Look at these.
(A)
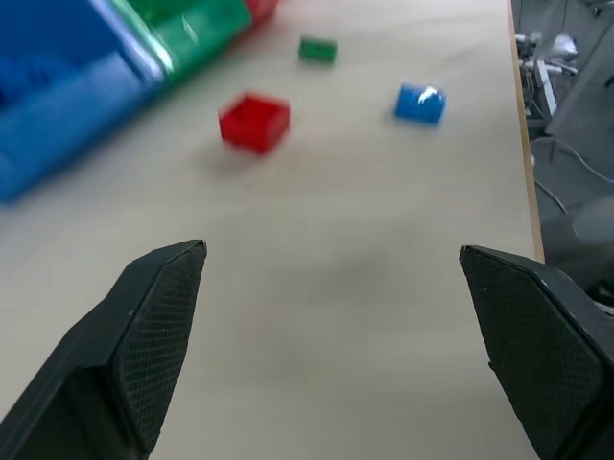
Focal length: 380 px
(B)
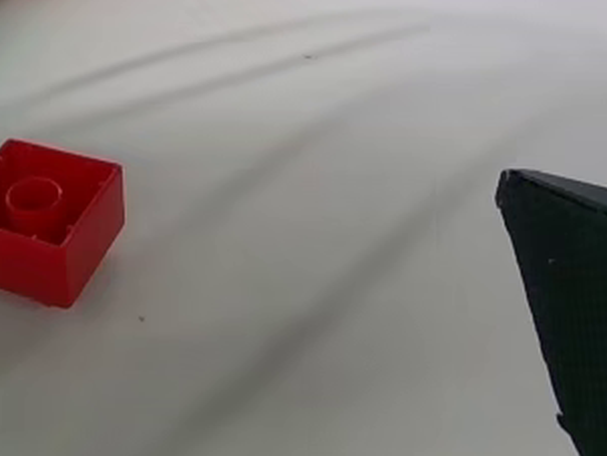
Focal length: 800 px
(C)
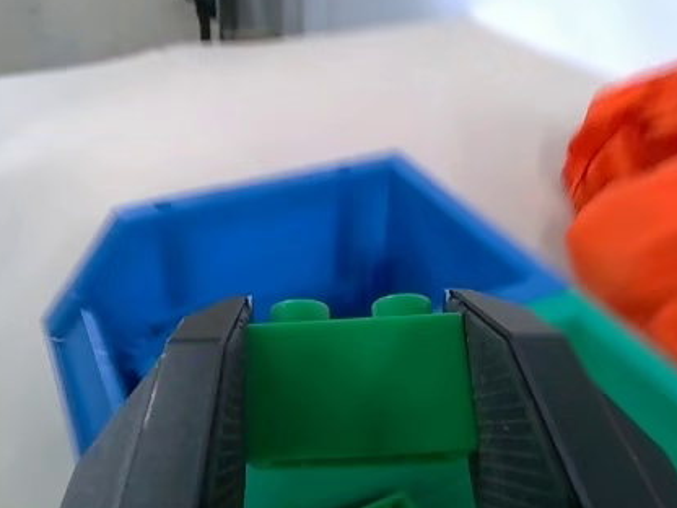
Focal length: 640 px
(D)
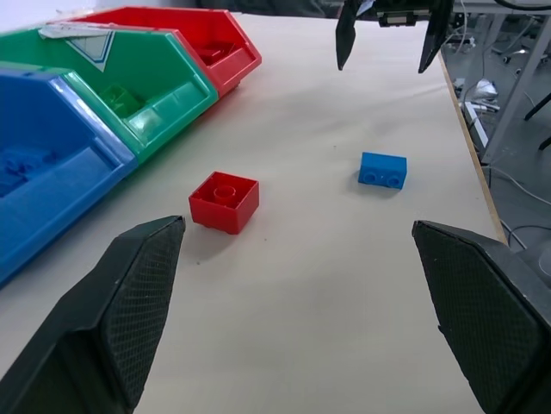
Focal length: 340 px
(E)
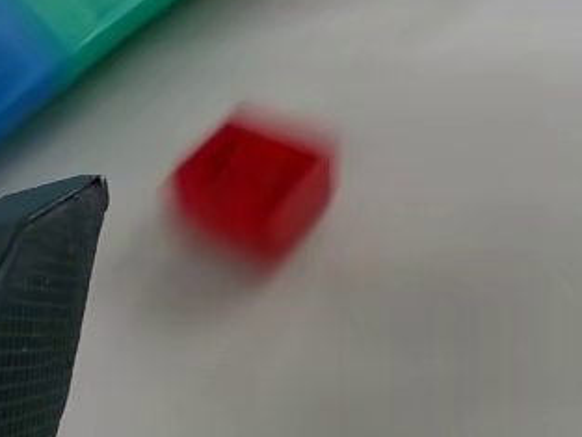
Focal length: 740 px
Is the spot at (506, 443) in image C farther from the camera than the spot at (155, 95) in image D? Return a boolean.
False

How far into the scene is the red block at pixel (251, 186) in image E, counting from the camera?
17.7 cm.

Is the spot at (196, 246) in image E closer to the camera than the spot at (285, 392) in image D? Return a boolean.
False

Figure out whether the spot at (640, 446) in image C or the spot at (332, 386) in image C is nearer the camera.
The spot at (640, 446) in image C.

